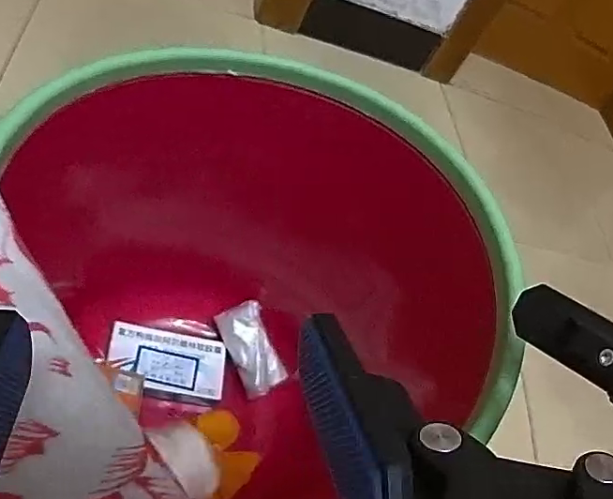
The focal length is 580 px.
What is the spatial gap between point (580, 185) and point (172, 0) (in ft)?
3.904

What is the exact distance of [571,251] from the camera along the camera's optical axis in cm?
131.0

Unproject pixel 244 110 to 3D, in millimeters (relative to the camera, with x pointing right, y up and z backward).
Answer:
(-34, 77, -314)

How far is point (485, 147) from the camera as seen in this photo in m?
1.379

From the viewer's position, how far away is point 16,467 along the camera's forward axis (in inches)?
5.07

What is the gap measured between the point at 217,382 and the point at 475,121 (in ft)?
3.896

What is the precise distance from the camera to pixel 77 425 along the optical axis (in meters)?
0.143

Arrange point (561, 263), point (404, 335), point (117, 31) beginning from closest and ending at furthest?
point (404, 335), point (117, 31), point (561, 263)

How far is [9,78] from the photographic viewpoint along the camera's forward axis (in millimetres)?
887

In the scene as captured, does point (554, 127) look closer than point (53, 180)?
No

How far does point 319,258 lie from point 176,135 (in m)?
0.133

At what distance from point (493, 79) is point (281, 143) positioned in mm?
1464

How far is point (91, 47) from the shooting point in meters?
1.008

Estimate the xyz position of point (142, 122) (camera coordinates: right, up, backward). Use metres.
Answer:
(-0.085, 0.067, -0.290)

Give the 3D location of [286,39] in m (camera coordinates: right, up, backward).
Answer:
(-0.035, 0.478, -1.273)

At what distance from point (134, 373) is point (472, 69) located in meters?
1.470

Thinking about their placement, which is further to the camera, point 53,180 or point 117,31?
point 117,31

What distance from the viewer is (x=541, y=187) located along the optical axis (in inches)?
55.25

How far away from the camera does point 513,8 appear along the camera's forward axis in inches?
59.16

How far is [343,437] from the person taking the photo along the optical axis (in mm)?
94

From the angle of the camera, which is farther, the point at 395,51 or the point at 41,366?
the point at 395,51

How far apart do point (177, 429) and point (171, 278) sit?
11.6 centimetres

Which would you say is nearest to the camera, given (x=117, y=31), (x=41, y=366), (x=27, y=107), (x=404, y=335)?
(x=41, y=366)
